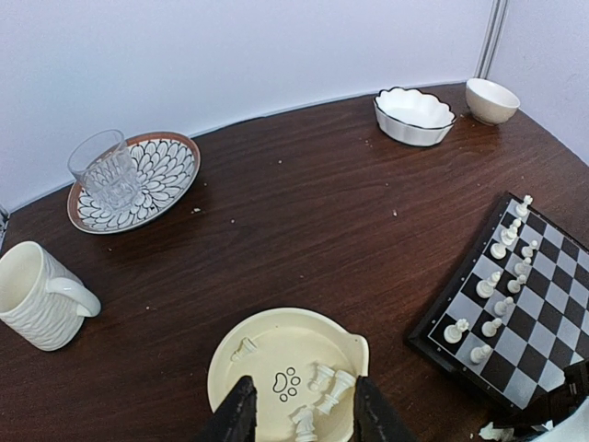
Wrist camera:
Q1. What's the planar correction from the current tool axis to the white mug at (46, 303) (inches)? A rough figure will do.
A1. left 10 inches, down 3 inches

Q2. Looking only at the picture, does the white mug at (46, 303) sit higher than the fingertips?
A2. yes

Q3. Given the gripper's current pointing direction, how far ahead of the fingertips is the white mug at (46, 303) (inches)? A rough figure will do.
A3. 4 inches

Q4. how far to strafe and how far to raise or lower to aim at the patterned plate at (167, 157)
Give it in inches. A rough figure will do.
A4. left 8 inches, up 0 inches

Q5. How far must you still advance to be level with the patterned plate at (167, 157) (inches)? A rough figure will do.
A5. 15 inches

